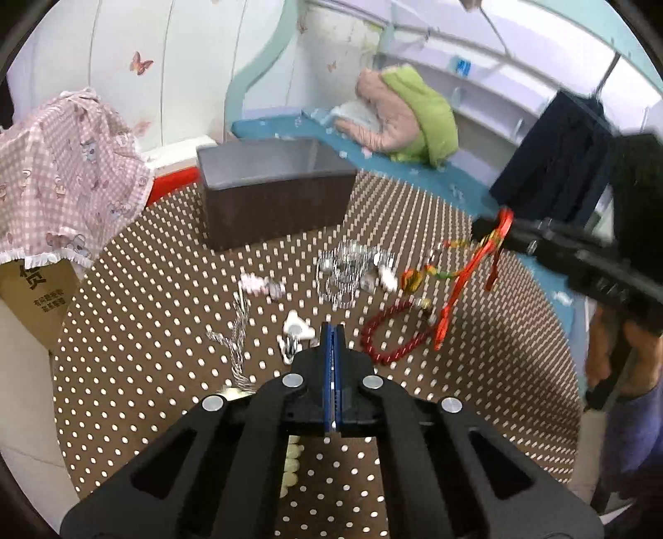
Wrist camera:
Question: Roughly how far is the spot at pixel <511, 186> from the spot at pixel <507, 149> in the actual scene?
Answer: approximately 17.1in

Question: Roughly how far is the spot at pixel <400, 123> from the spot at pixel <179, 265> in the actual scene?
Answer: approximately 50.5in

Question: Roughly how far is the spot at pixel <185, 183> from the spot at pixel <189, 188> in the actual scene?
Answer: approximately 36.0in

Question: Need depth of the spot at pixel <179, 265> from the camera.
Answer: approximately 7.5in

Question: Of the spot at pixel <511, 186> and the spot at pixel <362, 296>, which one is farther from the camera?
Answer: the spot at pixel <511, 186>

Question: From the camera's point of view, which is nearer: the spot at pixel <185, 183> or the spot at pixel <189, 188>?
Answer: the spot at pixel <189, 188>

Question: Camera-to-spot at pixel <507, 149> range?
Answer: approximately 46.2in

